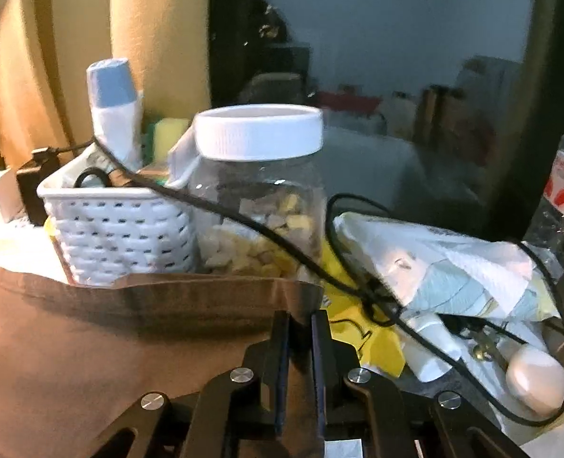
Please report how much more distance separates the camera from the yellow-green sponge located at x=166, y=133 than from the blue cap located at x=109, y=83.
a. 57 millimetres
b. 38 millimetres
b. 38 millimetres
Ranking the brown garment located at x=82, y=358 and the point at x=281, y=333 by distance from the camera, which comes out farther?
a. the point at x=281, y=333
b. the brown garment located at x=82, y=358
b. the brown garment located at x=82, y=358
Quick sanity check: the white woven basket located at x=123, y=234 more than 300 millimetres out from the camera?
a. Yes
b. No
b. No
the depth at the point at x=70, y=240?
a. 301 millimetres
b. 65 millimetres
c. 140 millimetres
c. 140 millimetres
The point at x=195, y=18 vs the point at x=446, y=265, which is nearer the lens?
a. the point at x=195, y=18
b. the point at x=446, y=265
b. the point at x=446, y=265
